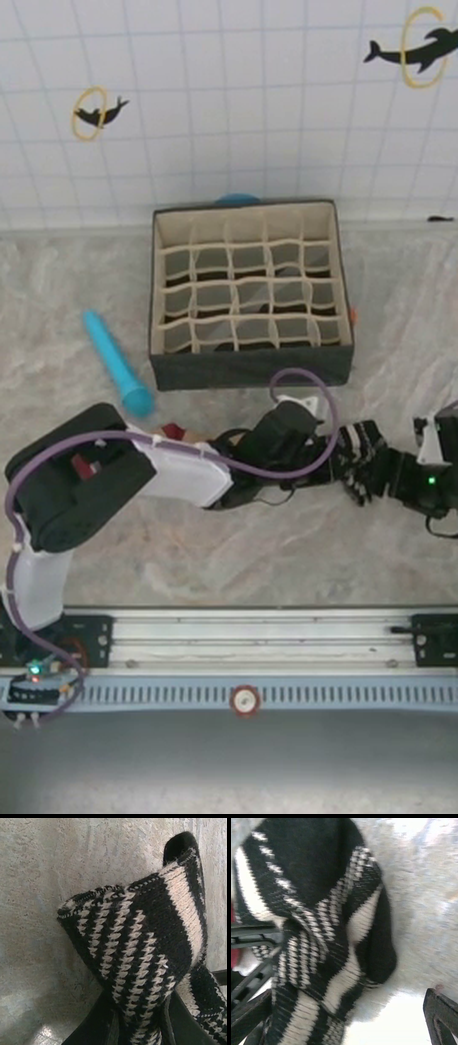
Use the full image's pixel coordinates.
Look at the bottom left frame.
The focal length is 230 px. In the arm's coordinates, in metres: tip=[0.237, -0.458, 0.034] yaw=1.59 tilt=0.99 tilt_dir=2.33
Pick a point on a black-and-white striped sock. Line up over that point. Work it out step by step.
Black-and-white striped sock: pixel (141, 935)
Going straight down, the gripper lands at: (98, 977)
Offset right in the picture ≈ -0.026 m (measured in the arm's xy plane; from this camera angle, the point appears right of the landing spot)
Offset up in the picture ≈ 0.021 m
Picture right, in the arm's axes = (cos(yaw), sin(yaw)) = (cos(1.59), sin(1.59)) = (-0.019, 1.000)
Picture up, in the arm's axes = (-sin(yaw), cos(yaw)) = (-1.000, -0.019)
Move = offset right × picture right + offset up × picture up = -0.026 × (-0.019, 1.000) + 0.021 × (-1.000, -0.019) = (-0.021, -0.026) m
Target = tip + move = (0.237, -0.458) + (-0.021, -0.026) = (0.216, -0.484) m
Length of the move = √((-0.021)² + (-0.026)²) = 0.033 m
Lined up to begin with (within 0.02 m)? 0.033 ≥ 0.02, so no
